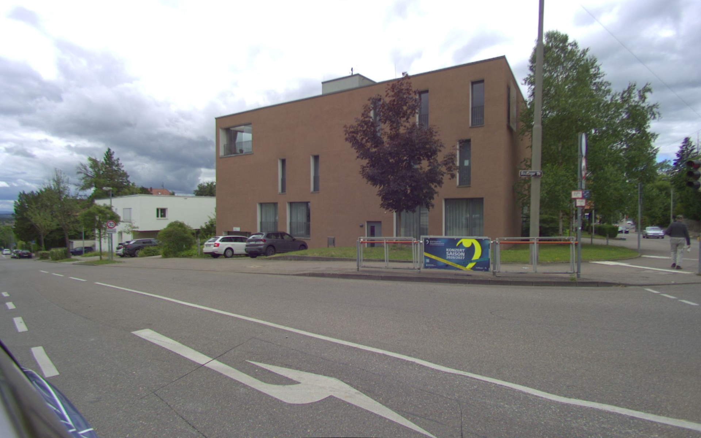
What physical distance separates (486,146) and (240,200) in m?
19.3

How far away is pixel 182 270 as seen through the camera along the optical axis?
706 inches

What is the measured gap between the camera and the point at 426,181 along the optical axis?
52.1 feet

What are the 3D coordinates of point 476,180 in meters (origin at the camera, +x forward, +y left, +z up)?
(19.92, -7.17, 1.99)

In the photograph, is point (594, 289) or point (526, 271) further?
point (526, 271)

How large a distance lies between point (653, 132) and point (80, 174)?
8744 cm

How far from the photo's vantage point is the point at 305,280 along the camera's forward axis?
11533 millimetres

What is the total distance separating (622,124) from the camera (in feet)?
62.4

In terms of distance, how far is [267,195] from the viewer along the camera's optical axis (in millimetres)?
28242

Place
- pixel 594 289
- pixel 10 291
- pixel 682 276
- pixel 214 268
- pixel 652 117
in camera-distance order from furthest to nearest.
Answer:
pixel 652 117 > pixel 214 268 > pixel 10 291 > pixel 682 276 > pixel 594 289

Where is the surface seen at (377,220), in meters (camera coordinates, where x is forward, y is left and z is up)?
(23.19, -2.05, -0.18)

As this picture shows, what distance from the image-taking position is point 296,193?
26723 millimetres

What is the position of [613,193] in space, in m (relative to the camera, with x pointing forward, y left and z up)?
(17.08, -12.62, 1.13)

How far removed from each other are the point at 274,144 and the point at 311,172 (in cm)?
423

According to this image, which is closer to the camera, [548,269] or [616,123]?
[548,269]

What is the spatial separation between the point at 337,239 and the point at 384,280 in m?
14.2

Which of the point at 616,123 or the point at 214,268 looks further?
the point at 616,123

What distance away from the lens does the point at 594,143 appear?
61.2 ft

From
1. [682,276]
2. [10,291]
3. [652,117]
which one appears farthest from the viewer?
[652,117]

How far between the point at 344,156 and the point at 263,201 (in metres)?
7.96

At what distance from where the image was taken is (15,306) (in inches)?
335

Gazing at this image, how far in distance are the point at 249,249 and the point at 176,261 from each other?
7040 mm

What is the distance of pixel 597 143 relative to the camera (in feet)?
60.9
